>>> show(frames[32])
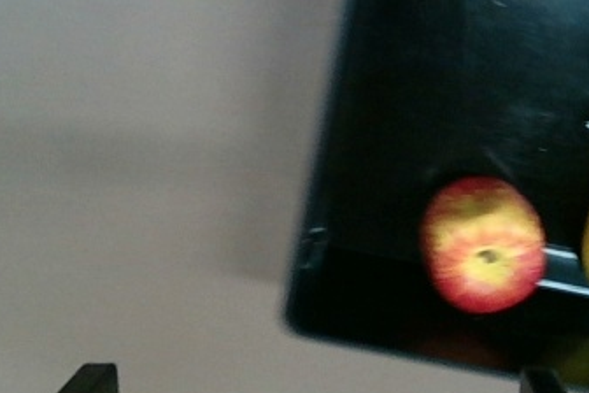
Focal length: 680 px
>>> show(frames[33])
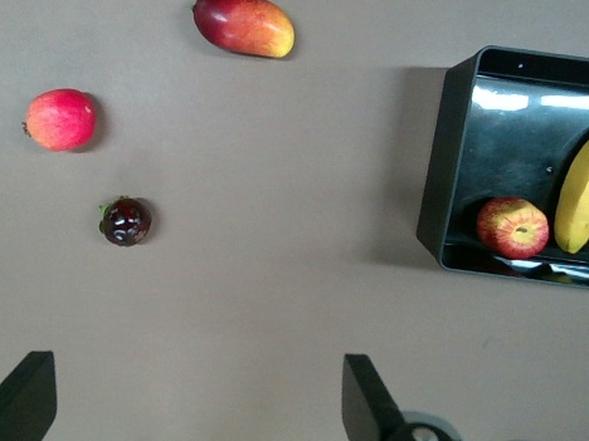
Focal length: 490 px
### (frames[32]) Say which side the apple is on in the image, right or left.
right

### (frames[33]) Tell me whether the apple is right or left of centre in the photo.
right

